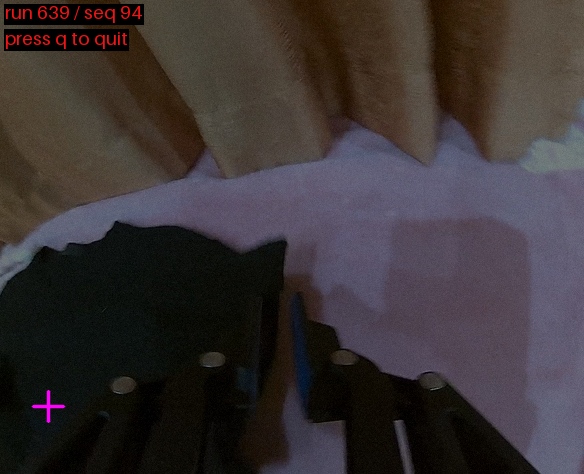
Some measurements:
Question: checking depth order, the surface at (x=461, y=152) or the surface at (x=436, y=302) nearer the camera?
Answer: the surface at (x=436, y=302)

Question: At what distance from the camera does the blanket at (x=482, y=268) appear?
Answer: 131 millimetres

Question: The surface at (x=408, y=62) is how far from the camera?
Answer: 126 millimetres

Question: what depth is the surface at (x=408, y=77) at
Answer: 135 millimetres

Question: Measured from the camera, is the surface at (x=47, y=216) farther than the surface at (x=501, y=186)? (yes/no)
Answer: yes

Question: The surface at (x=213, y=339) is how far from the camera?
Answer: 148 millimetres

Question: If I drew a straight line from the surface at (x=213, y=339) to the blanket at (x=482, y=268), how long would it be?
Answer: 152 millimetres

